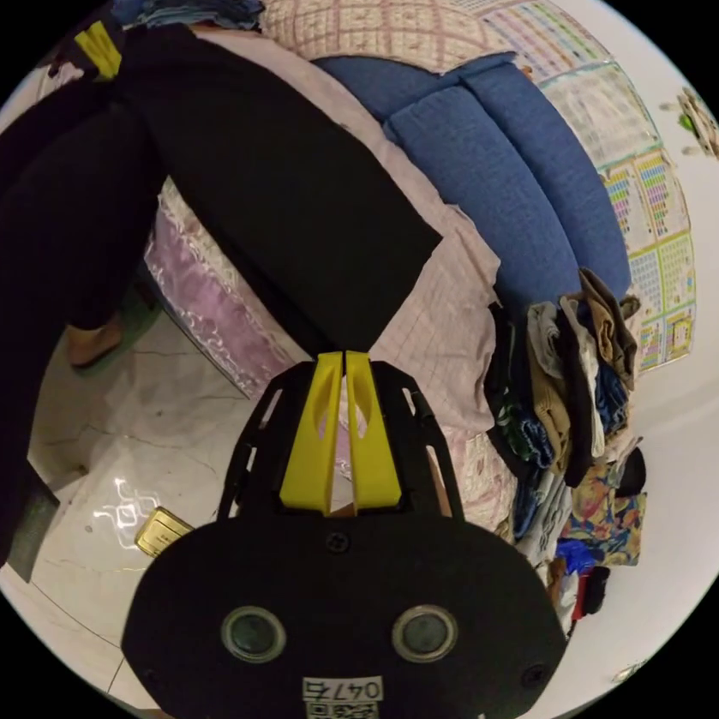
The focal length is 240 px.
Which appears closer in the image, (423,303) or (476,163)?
(423,303)

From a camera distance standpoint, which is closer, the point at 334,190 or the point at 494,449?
the point at 334,190

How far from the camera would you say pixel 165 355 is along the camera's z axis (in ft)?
2.022

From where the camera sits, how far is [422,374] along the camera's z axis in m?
0.318

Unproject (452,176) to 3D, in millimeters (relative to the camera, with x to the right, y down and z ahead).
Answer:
(294, -571, 599)

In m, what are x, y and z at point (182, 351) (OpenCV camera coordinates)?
(-0.568, -0.026, 0.656)

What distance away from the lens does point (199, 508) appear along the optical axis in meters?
0.563

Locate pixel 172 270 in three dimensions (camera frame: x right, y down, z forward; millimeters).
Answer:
(-252, -120, 255)

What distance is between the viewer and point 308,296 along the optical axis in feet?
0.810

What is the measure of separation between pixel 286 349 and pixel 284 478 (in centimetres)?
22.8

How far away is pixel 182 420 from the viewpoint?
0.613 meters

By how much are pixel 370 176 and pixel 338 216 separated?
0.549 ft

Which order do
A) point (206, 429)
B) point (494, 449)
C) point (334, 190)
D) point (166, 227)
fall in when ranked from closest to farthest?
point (166, 227), point (334, 190), point (494, 449), point (206, 429)

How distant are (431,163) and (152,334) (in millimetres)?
1033

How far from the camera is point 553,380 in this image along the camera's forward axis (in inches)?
15.65

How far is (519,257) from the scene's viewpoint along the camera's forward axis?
2.199 ft

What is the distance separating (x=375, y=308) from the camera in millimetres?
297

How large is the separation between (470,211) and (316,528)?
0.867 metres

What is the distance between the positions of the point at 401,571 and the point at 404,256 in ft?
1.300

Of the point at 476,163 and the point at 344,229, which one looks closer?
the point at 344,229

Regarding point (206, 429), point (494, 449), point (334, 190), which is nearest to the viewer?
point (334, 190)

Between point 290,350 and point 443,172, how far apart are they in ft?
2.446

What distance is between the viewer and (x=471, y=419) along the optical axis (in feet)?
1.233
